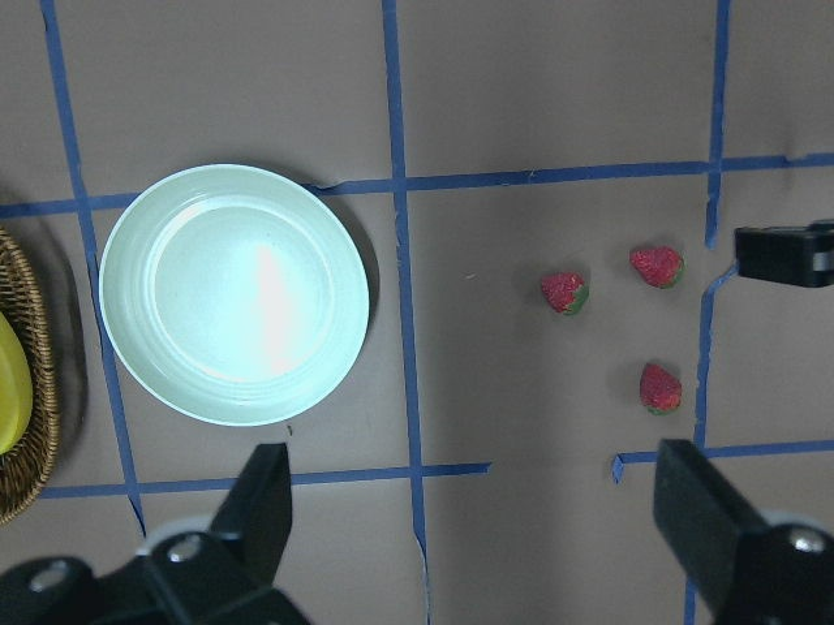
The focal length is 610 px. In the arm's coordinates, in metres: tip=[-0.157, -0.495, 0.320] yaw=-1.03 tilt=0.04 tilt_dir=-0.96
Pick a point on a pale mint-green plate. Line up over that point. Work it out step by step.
Pale mint-green plate: at (232, 283)
Spot straight below the gripper: (435, 276)
Error right in the picture ≈ -0.156 m
Error up in the picture ≈ -0.001 m
Picture right, in the arm's axes = (cos(yaw), sin(yaw)) = (cos(-1.03), sin(-1.03)) = (0.515, -0.857)
Picture up, in the arm's axes = (-sin(yaw), cos(yaw)) = (0.857, 0.515)
Move = error right · picture right + error up · picture up = -0.156 · (0.515, -0.857) + (-0.001) · (0.857, 0.515) = (-0.081, 0.133) m
Goal = tip + move = (-0.157, -0.495) + (-0.081, 0.133) = (-0.238, -0.362) m
Length of the move = √((-0.081)² + 0.133²) = 0.156 m
Lined up already (within 0.02 m)? 0.156 ≥ 0.02, so no
